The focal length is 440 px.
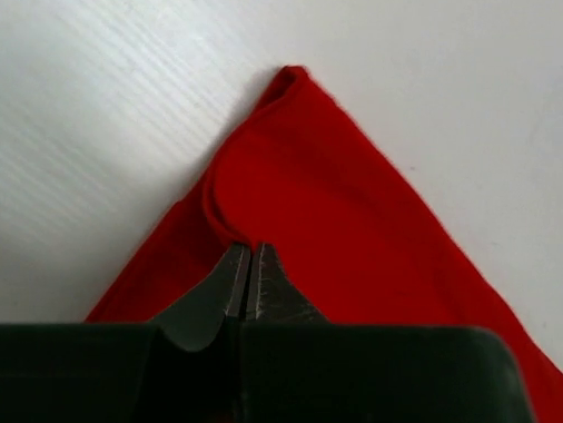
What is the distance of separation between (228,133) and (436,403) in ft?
0.55

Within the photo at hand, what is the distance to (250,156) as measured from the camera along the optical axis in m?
0.19

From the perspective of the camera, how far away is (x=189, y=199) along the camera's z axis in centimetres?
18.1

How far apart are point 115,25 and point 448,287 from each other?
233 mm

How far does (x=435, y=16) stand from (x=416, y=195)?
9.6 cm

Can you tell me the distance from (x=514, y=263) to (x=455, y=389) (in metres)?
0.33

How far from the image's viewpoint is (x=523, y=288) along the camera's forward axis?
0.33 m

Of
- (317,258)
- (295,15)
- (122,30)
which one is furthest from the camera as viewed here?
(317,258)

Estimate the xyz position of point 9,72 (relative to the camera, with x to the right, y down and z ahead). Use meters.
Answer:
(-0.092, -0.047, 0.143)

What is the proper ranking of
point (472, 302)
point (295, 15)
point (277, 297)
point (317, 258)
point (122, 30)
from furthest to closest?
point (472, 302)
point (317, 258)
point (295, 15)
point (122, 30)
point (277, 297)

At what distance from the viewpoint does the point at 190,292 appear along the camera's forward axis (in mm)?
99

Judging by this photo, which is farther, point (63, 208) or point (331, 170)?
point (331, 170)

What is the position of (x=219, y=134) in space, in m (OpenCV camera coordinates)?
(-0.026, -0.033, 0.185)

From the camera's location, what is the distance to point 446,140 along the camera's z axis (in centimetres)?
25.6

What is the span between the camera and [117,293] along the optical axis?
17.4 cm

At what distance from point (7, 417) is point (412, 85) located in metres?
0.24

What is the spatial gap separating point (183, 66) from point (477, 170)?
0.643 ft

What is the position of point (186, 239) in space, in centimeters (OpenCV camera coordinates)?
(-4.0, 1.2, 18.2)

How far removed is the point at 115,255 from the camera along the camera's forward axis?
0.570 feet

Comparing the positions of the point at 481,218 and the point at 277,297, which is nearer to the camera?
the point at 277,297

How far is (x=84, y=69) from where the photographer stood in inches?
6.05

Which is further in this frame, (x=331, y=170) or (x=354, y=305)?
(x=354, y=305)

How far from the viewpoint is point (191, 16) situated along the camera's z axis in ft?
0.55
